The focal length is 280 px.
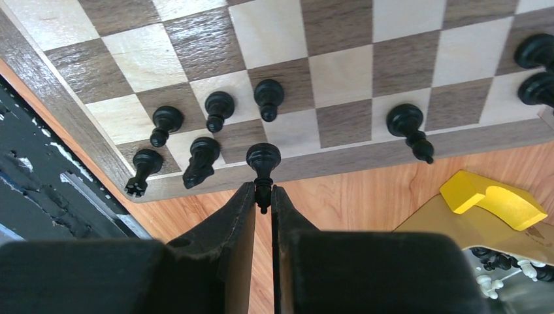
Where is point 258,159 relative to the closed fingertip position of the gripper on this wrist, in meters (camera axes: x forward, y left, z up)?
(0.004, 0.003, 0.016)

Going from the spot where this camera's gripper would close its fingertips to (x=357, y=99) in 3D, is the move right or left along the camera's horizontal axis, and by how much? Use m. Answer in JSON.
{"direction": "right", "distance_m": 0.051}

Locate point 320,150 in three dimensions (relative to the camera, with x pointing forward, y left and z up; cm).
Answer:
(17.5, -2.9, 0.3)

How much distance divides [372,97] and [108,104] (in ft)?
0.470

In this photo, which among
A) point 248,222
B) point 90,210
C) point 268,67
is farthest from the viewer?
point 90,210

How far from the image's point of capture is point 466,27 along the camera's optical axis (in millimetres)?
126

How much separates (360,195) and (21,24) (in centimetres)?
24.0

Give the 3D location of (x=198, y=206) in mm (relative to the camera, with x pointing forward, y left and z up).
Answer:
(250, 67, -45)

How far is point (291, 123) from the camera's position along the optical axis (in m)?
0.161

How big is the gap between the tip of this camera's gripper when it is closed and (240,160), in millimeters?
38

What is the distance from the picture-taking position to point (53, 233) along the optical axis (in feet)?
0.879

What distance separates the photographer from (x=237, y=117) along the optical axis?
0.519ft

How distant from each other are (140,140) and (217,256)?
0.132 m

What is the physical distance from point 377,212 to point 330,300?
0.809 ft

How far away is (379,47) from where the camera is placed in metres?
0.132

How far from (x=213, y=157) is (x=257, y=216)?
11.2 centimetres

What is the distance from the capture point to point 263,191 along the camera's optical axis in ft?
0.465

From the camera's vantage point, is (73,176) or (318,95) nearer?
(318,95)

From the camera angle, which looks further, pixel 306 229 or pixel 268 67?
pixel 268 67

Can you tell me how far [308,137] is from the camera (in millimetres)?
168

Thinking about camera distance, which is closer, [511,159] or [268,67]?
[268,67]

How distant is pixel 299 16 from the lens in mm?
123

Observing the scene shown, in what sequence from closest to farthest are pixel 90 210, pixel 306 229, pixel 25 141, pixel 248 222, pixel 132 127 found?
pixel 306 229 → pixel 248 222 → pixel 132 127 → pixel 25 141 → pixel 90 210

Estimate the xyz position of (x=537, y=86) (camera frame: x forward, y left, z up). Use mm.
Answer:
(139, -132, 35)

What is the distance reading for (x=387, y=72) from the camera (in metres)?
0.141

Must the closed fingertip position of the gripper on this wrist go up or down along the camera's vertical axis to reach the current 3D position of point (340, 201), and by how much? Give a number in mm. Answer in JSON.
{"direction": "down", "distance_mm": 23}

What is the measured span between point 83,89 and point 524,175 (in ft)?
1.044
